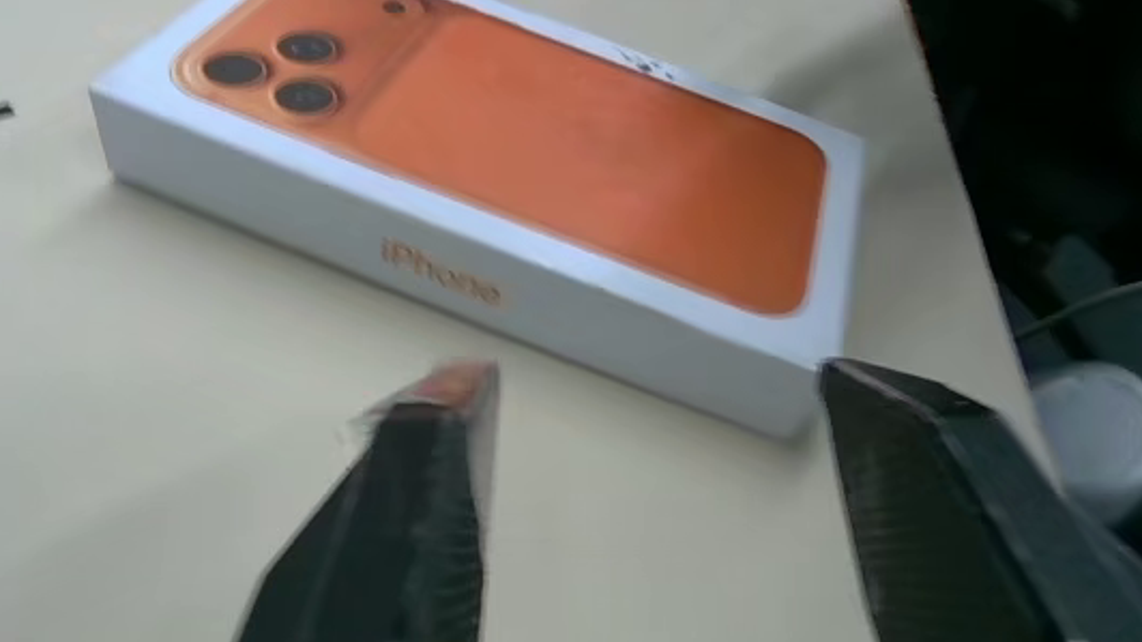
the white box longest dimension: 18 cm
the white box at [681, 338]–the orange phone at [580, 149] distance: 6 cm
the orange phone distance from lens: 21 cm
